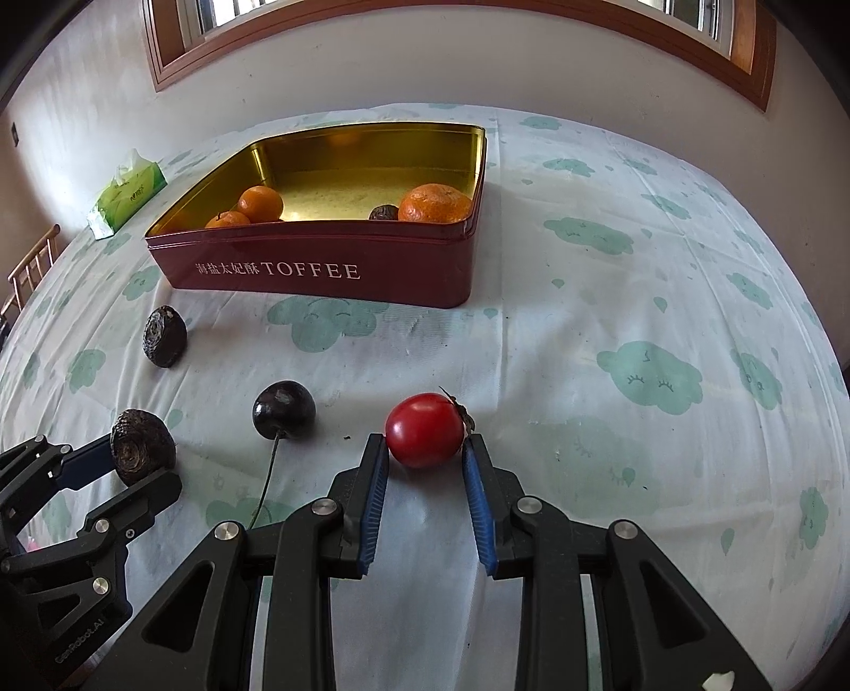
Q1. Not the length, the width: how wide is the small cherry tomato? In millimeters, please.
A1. around 28 mm

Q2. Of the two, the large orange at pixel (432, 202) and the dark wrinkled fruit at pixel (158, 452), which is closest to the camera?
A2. the dark wrinkled fruit

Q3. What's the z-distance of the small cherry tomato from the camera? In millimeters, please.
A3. around 110 mm

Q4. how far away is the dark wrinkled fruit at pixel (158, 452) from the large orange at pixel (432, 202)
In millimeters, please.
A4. around 177 mm

